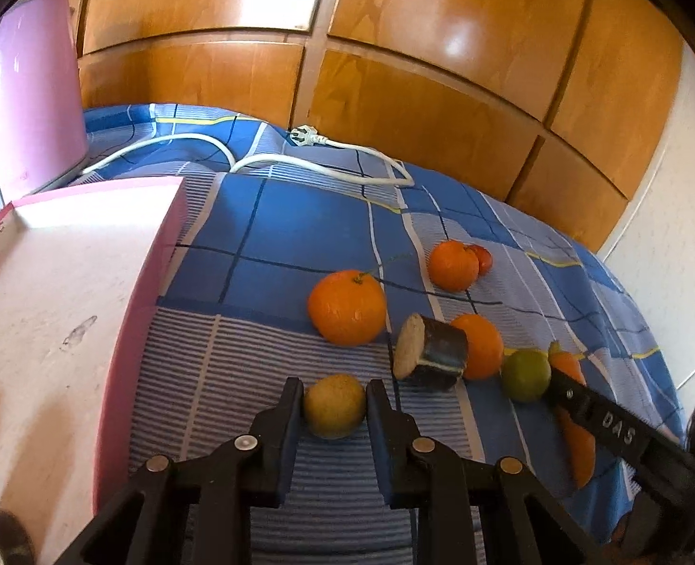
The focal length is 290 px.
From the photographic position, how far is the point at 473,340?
5.66 inches

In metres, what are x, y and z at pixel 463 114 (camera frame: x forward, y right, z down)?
(0.367, 0.177, -0.257)

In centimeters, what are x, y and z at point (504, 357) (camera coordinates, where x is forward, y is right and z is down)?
(17.1, 10.5, 4.7)

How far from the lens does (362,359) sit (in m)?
0.147

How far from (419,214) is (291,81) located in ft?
0.832

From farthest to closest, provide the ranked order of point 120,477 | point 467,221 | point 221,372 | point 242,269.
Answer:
point 467,221, point 242,269, point 221,372, point 120,477

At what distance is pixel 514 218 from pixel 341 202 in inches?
11.95

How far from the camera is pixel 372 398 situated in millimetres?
102

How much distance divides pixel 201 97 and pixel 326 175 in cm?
24.3

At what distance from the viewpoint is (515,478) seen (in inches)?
2.16

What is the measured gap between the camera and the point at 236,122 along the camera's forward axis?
0.326 m

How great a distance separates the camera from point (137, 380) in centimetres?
9.7

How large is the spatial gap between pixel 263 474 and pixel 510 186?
0.550 meters

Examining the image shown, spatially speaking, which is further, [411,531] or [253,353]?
[253,353]

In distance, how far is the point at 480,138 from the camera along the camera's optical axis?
0.393 m

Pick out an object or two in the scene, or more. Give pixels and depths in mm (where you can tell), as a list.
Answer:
- pink kettle (33,101)
- red tomato (482,260)
- small yellow-brown fruit (335,405): 102 mm
- pink tray (141,313): 104 mm
- green fruit (525,375): 140 mm

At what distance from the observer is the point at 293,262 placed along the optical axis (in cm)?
18.5

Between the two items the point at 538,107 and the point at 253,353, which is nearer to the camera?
the point at 253,353
